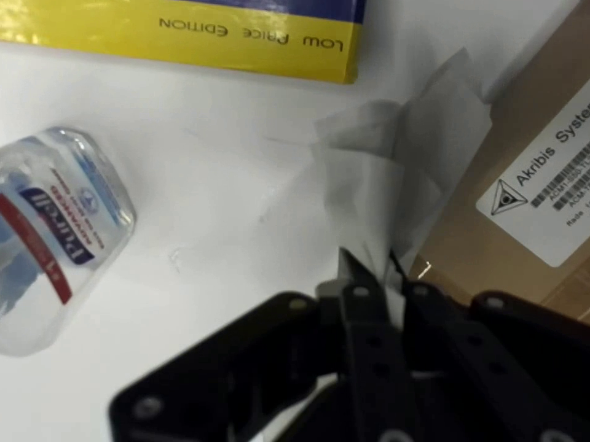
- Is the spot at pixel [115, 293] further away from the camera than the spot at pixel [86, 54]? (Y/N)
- Y
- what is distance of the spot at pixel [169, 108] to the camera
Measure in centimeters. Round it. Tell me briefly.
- Estimated at 24 centimeters.
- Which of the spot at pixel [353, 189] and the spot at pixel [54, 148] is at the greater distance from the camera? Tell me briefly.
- The spot at pixel [54, 148], by depth.
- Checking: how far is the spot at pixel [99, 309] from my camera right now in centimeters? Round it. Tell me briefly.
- Somewhere near 28 centimeters.
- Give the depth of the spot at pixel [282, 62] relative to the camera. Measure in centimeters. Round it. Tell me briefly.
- I'd say 19 centimeters.
